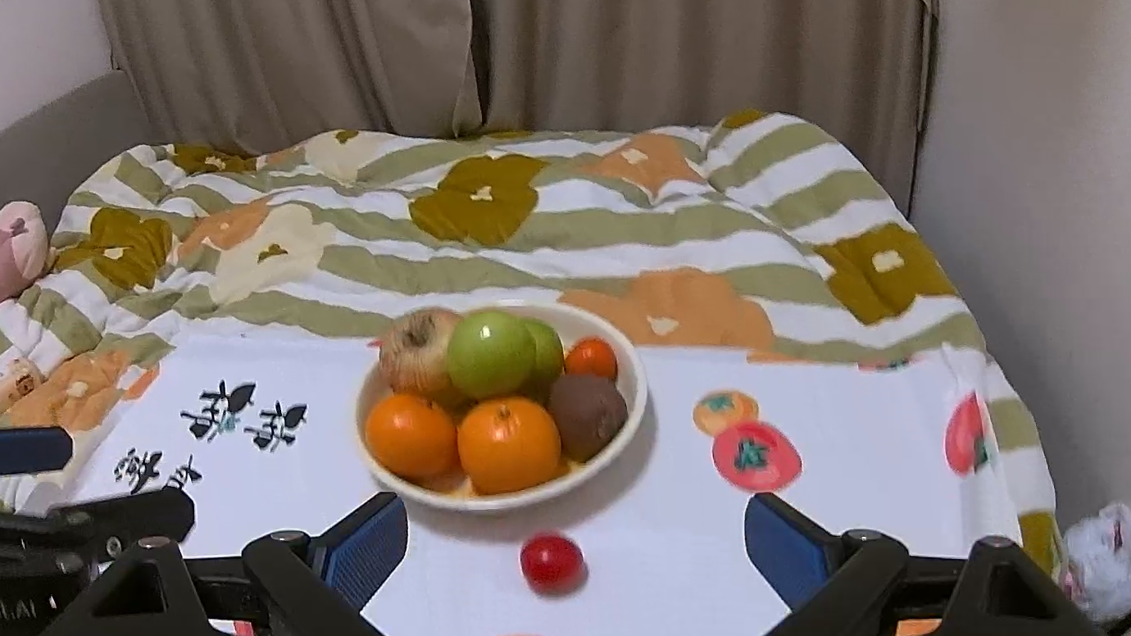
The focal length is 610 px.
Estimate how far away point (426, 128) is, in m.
1.341
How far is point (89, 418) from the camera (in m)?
0.722
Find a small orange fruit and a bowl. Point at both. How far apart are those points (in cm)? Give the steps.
Small orange fruit: pixel (408, 431), depth ≈ 35.6 cm
Bowl: pixel (572, 324), depth ≈ 46.6 cm
Difference across the image ≈ 12.1 cm
Depth difference = 46.6 − 35.6 = 11.0 cm
Straight-line distance = √(difference across the image² + depth difference²) = √(12.1² + 11.0²) = 16.4 cm
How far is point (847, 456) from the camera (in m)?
0.377
